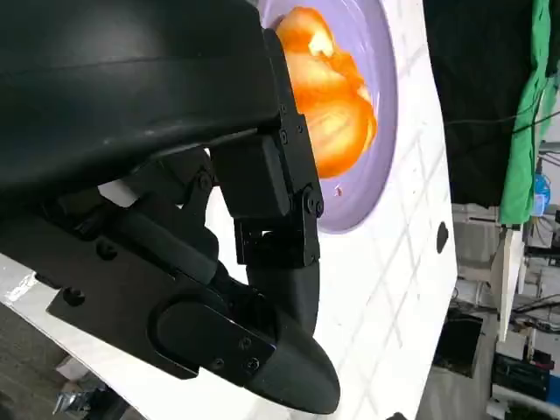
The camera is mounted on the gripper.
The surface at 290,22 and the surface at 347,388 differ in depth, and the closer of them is the surface at 290,22.
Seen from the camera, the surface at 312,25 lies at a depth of 0.211 m.
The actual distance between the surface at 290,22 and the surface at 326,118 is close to 0.062 m.
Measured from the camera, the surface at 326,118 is 0.211 m away.
